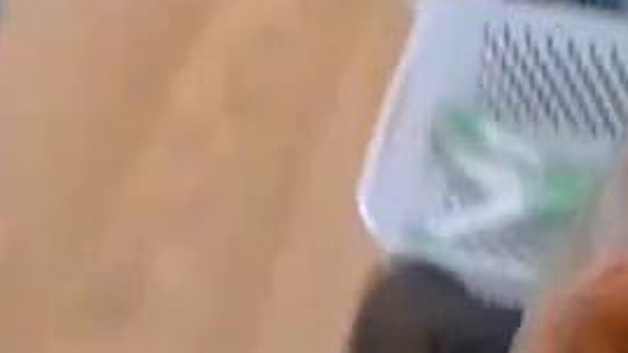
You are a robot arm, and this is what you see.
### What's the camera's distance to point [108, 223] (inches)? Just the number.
16.4

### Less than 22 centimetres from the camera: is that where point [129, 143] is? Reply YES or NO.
NO

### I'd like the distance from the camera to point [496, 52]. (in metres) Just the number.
0.384

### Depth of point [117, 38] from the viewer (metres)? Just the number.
0.493

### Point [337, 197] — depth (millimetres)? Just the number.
411

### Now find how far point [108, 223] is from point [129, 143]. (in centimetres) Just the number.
5.1

